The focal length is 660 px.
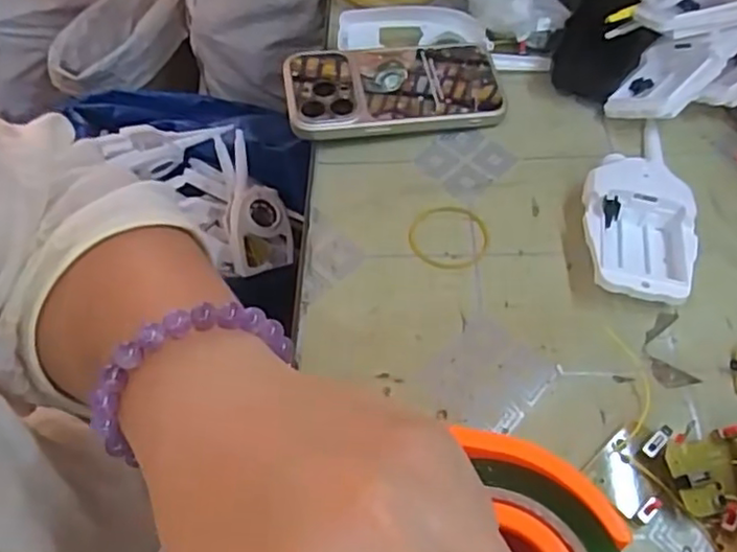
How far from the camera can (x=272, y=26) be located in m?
0.73

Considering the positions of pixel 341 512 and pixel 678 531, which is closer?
pixel 341 512

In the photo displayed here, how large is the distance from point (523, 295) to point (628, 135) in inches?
6.36

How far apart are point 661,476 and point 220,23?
0.67 m

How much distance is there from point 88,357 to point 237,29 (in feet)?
1.86

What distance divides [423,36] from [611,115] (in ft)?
0.52

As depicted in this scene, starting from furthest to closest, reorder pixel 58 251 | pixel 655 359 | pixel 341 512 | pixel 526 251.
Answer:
pixel 526 251, pixel 655 359, pixel 58 251, pixel 341 512

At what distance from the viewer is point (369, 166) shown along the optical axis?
1.456ft

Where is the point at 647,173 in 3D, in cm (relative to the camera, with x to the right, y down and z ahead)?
(16.6, -6.1, 38.7)

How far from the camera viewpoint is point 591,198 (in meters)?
0.38

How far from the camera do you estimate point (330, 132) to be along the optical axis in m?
0.44

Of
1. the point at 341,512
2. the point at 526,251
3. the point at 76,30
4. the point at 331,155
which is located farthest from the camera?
the point at 76,30

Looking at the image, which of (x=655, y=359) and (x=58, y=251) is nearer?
(x=58, y=251)

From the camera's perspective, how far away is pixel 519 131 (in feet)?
1.49

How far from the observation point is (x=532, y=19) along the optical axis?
483mm

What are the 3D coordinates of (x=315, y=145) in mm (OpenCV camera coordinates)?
(-35, -87, 445)

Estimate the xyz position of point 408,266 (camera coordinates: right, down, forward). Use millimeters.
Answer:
(24, -6, 389)

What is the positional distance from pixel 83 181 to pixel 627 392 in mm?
277

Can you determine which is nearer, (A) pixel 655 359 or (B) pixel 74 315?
(B) pixel 74 315

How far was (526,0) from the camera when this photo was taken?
0.48 metres

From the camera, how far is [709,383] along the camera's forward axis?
0.33 meters

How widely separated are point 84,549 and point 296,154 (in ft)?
1.49

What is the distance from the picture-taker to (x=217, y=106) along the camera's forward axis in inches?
30.81
